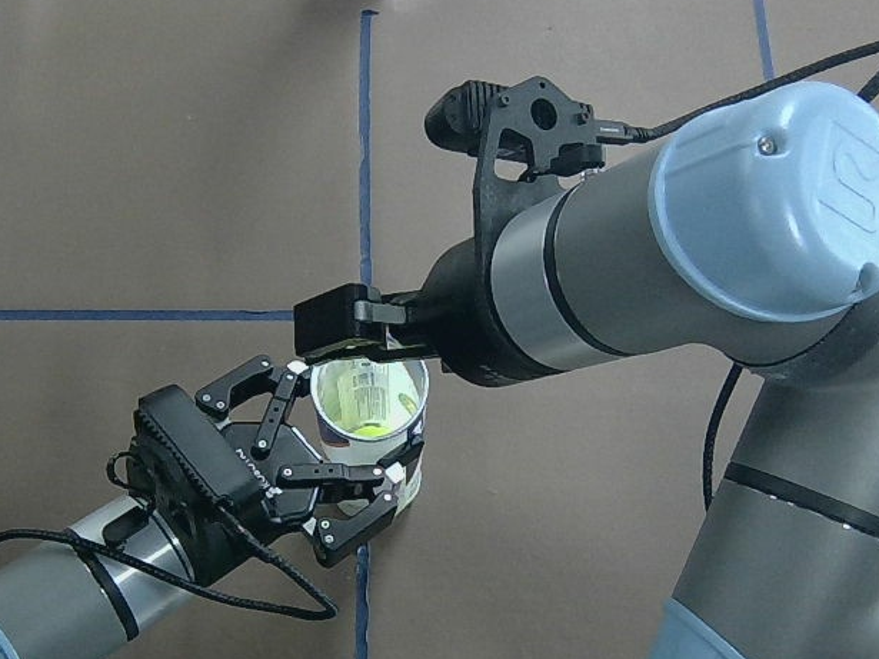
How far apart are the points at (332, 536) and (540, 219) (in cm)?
26.8
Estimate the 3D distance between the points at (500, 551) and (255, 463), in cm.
27.3
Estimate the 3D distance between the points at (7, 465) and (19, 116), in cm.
35.7
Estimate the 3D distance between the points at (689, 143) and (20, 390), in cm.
67.7
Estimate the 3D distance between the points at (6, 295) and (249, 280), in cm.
21.8
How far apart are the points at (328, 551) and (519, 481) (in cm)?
27.6
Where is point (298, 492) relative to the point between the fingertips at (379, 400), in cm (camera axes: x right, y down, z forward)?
-5.0, 5.9, -5.8
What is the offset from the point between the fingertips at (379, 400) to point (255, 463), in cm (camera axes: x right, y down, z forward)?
-7.8, 4.1, -5.3
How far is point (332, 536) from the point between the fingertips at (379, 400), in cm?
11.5
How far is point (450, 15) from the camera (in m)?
1.021
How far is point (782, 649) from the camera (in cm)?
38.0
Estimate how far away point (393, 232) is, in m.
0.930
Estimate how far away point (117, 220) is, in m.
0.930
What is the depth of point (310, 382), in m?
0.651
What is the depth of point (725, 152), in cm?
31.7
